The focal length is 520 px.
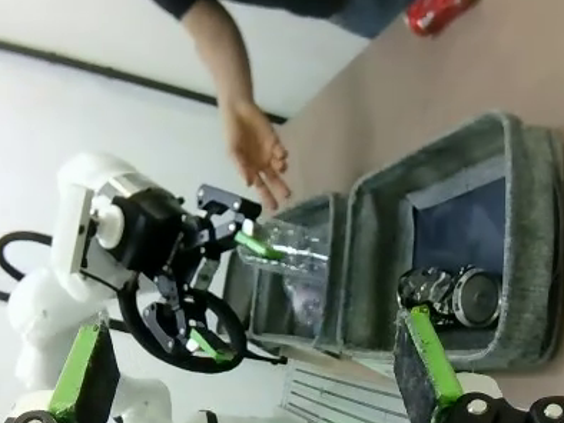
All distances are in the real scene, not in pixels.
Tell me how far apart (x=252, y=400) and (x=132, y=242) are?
4.593 feet

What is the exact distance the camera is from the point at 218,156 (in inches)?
72.27

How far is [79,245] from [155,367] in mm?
1312

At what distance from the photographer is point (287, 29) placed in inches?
65.84

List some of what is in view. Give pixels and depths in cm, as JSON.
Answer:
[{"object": "red can", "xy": [441, 2], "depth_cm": 64.4}]

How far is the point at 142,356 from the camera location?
161.1 centimetres

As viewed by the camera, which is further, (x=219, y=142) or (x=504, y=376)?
(x=219, y=142)

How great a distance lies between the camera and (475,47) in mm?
613

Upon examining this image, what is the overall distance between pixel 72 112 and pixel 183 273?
1476 millimetres

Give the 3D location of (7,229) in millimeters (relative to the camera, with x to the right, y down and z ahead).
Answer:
(-900, 68, 1552)

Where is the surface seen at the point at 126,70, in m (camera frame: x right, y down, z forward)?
(-0.574, -0.524, 1.826)

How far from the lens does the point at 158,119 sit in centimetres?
180.6

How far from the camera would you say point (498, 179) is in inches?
20.34

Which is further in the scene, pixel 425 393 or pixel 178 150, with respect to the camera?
pixel 178 150

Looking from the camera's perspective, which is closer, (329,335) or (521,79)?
(521,79)

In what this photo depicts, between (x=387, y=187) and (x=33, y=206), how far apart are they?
1343 mm

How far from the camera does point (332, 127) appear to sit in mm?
1048

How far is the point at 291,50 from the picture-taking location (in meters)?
1.734
